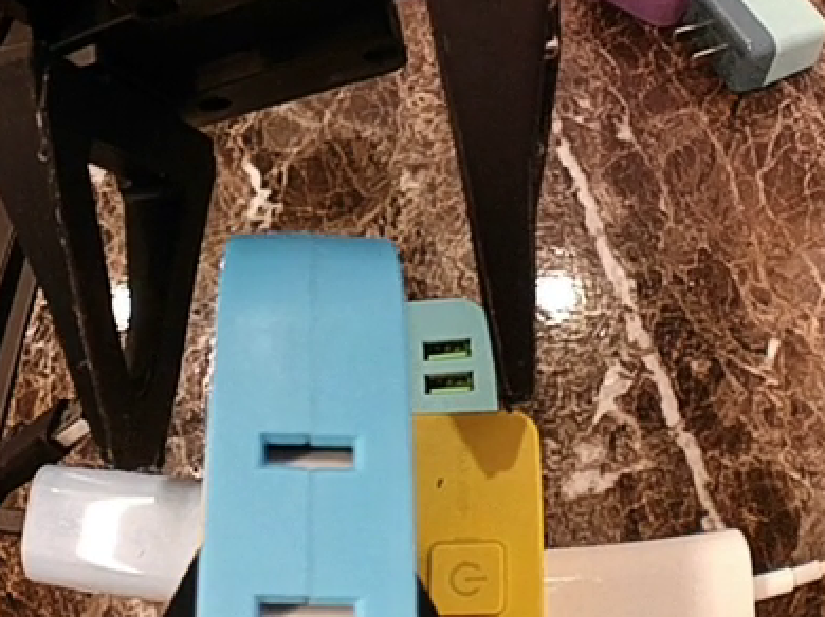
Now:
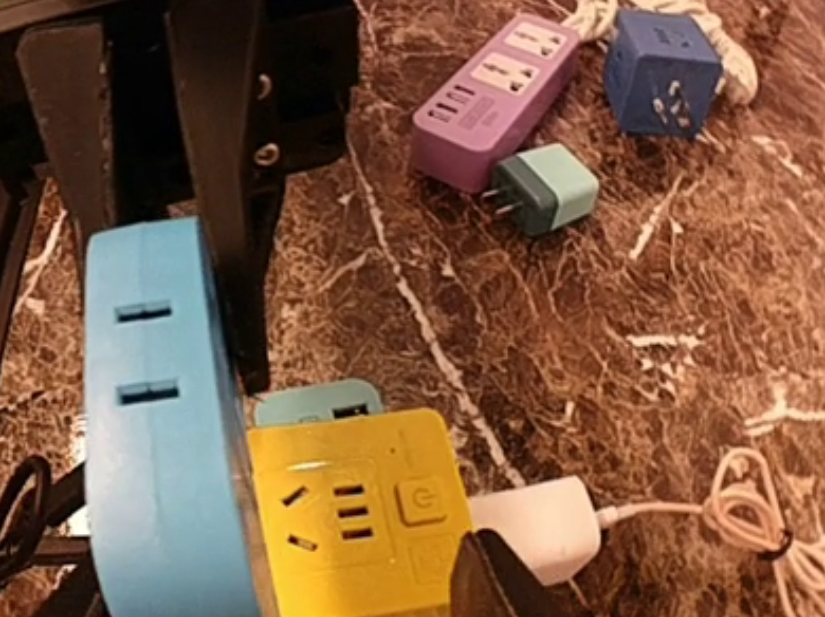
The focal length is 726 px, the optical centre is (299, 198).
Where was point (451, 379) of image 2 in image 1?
[620, 292]
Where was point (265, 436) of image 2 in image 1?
hidden
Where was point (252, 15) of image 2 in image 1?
moved
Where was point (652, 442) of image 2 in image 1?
out of view
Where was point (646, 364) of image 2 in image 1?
out of view
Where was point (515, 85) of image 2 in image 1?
out of view
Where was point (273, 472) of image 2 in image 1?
hidden
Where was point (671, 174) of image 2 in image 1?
out of view
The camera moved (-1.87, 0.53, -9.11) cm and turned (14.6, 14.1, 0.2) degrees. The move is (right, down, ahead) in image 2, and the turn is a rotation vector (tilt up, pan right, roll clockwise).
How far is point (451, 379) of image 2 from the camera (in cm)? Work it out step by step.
In image 1: (620, 292)
Lens distortion: too large to triangulate
Depth ≈ 31.0 cm
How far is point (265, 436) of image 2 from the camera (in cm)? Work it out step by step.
In image 1: hidden, so can't triangulate
Depth ≈ 19.7 cm
